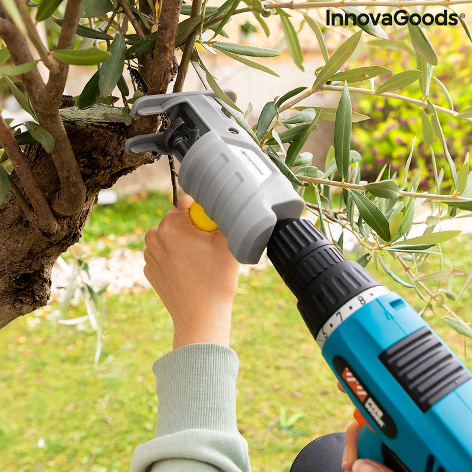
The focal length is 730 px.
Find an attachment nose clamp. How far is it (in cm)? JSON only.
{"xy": [164, 140], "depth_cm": 58.1}
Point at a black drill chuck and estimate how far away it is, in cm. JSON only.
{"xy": [314, 270], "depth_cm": 54.6}
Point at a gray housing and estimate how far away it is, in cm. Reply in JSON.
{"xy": [223, 171], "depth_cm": 54.6}
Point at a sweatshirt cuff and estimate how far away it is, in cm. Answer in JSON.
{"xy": [196, 389], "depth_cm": 60.5}
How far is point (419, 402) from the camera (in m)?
0.505
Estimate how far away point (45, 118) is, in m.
0.517
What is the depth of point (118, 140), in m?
0.612
